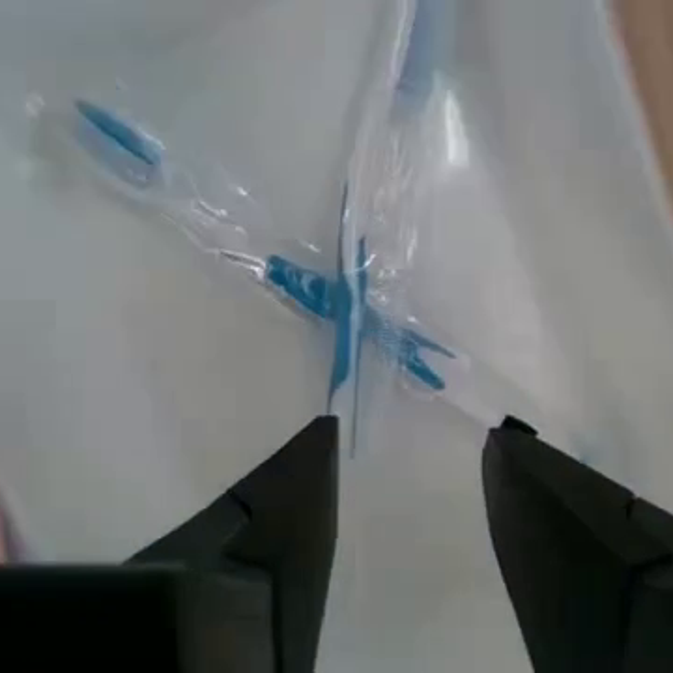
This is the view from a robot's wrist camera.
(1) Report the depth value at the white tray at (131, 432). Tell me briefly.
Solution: About 17.9 cm from the camera.
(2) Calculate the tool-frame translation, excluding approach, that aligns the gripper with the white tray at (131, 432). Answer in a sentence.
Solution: The sideways and vertical offset from the gripper's axis to the white tray at (131, 432) is 7.6 cm left and 3.3 cm down.
